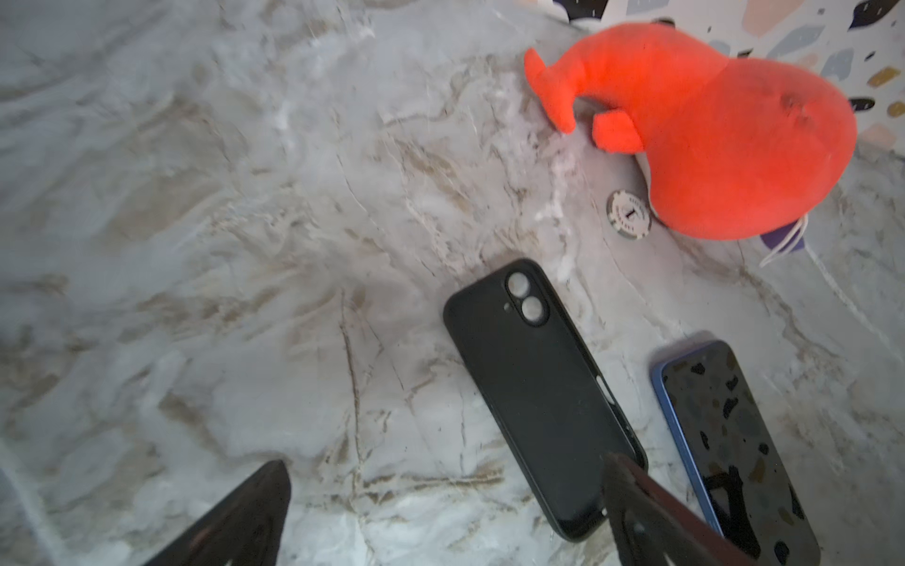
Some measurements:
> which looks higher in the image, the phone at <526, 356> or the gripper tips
the phone at <526, 356>
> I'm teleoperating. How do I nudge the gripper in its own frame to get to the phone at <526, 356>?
54 mm right, then 37 mm down, then 106 mm forward
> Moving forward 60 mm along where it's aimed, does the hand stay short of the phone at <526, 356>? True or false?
true
